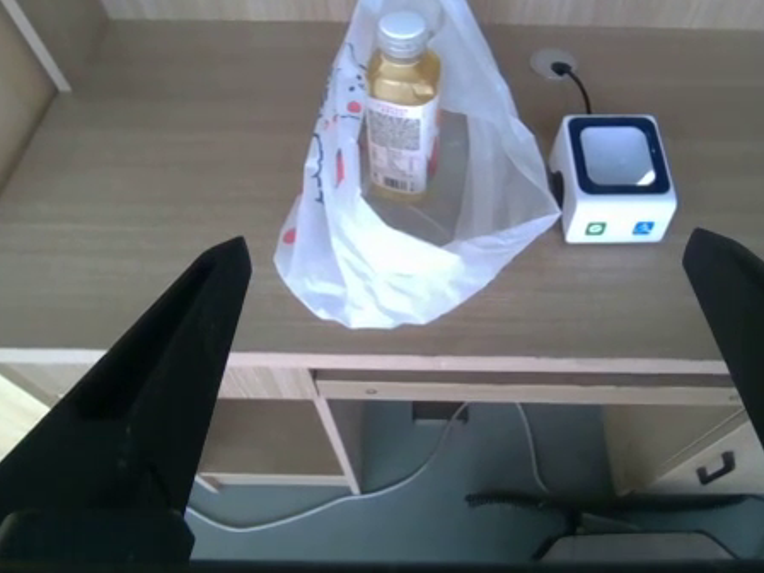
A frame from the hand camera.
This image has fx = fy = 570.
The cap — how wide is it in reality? 4 centimeters
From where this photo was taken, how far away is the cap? 44 centimeters
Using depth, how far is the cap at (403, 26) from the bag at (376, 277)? 19 centimeters
